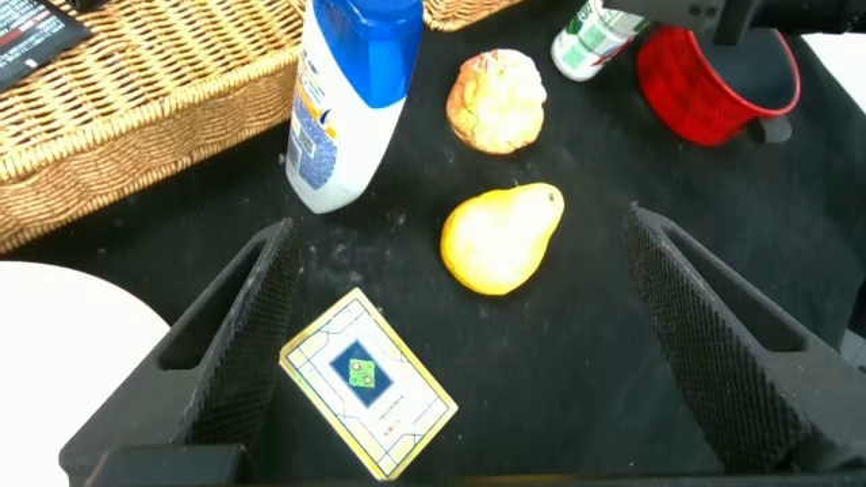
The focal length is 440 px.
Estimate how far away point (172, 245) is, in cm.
25.4
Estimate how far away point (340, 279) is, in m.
0.282
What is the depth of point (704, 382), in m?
0.087
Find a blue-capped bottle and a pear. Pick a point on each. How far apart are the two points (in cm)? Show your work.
Blue-capped bottle: pixel (361, 33), depth ~ 15.1 cm
Pear: pixel (501, 227), depth ~ 27.0 cm
Offset in the image plane ~ 9.4 cm
Depth offset = 27.0 - 15.1 = 11.9 cm
Total distance = sqrt(offset in the image plane**2 + depth offset**2) = sqrt(9.4**2 + 11.9**2) = 15.2 cm
